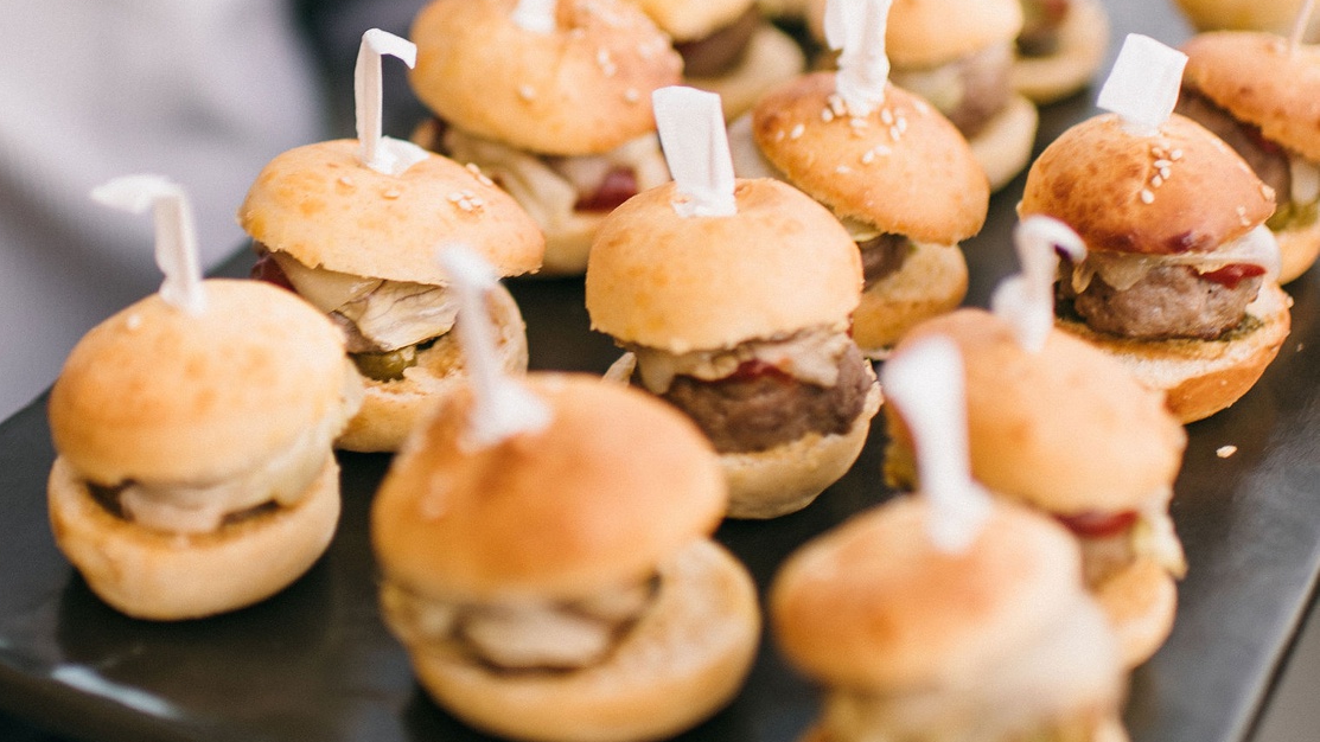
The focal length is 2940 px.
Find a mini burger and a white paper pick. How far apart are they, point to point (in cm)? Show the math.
Mini burger: pixel (954, 695), depth ≈ 40.1 cm
White paper pick: pixel (937, 440), depth ≈ 39.9 cm
Offset in the image plane ≈ 3.5 cm
Depth offset = 40.1 − 39.9 = 0.2 cm
Distance = √(offset in the image plane² + depth offset²) = √(3.5² + 0.2²) = 3.5 cm
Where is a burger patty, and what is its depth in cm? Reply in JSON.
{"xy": [772, 402], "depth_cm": 48.2}
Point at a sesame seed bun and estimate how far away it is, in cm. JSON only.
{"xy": [546, 498], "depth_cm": 41.9}
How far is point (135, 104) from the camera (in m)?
0.634
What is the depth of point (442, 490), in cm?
42.9
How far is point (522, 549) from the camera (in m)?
0.418
